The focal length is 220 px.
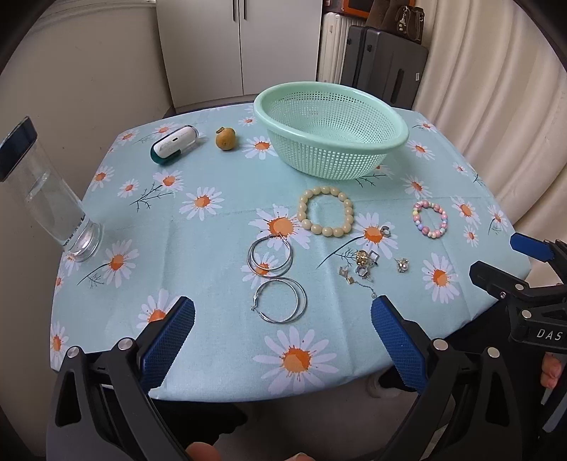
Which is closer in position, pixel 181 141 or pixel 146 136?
pixel 181 141

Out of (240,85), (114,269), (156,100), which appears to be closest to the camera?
(114,269)

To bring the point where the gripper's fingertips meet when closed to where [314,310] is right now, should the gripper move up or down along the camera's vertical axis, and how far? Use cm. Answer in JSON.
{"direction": "down", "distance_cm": 2.9}

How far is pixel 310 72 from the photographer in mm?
1155

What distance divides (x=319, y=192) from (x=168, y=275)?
0.640 ft

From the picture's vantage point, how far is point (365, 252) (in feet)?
0.69

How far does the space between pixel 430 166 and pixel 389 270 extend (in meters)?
0.24

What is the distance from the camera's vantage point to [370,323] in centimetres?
18.1

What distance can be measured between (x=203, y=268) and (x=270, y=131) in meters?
0.17

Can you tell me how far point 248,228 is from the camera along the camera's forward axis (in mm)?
233

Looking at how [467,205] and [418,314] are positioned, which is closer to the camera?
[418,314]

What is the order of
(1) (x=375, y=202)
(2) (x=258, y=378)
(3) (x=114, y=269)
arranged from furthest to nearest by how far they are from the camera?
(1) (x=375, y=202) > (3) (x=114, y=269) > (2) (x=258, y=378)

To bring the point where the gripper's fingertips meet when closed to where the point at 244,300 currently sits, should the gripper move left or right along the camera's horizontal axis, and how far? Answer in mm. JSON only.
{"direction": "left", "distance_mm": 37}

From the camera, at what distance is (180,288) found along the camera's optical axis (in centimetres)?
19.3

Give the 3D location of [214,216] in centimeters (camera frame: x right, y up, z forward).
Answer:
(-8.1, 2.5, 24.0)

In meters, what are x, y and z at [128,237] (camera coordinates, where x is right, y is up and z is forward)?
(-0.194, 0.002, 0.222)

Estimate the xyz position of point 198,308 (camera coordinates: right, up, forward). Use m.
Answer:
(-0.080, -0.064, 0.185)

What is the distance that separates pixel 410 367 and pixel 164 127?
0.50 metres

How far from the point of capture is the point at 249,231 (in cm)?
23.1

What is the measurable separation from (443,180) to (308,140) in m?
0.27

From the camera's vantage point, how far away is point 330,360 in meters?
0.16

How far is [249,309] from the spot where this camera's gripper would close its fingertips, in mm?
71

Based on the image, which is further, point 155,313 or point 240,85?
point 240,85

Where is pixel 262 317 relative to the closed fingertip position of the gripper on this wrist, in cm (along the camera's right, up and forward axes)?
(-1.9, -3.4, 5.1)

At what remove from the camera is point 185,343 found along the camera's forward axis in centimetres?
16.6

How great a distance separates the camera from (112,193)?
0.858 feet

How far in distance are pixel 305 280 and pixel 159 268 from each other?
15.1cm
